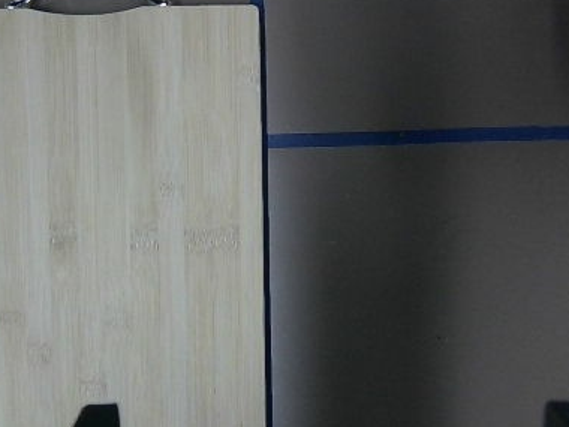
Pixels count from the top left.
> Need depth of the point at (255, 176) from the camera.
I'd estimate 0.489m.
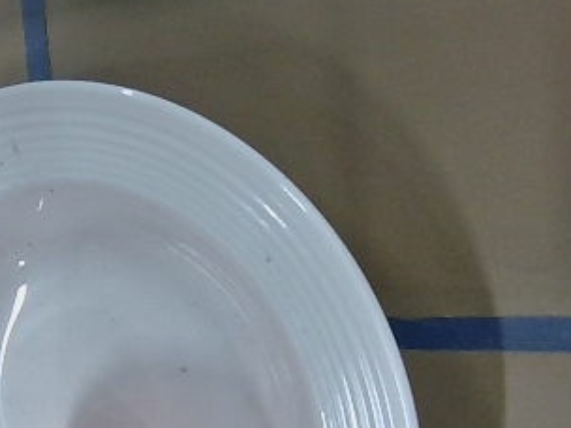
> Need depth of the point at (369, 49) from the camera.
I'd estimate 0.252m.
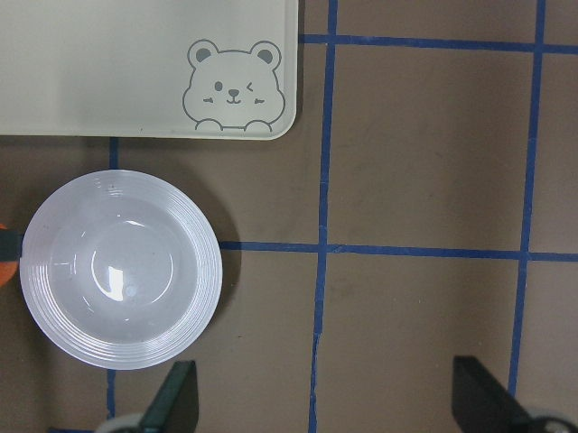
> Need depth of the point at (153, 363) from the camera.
I'd estimate 0.473m.
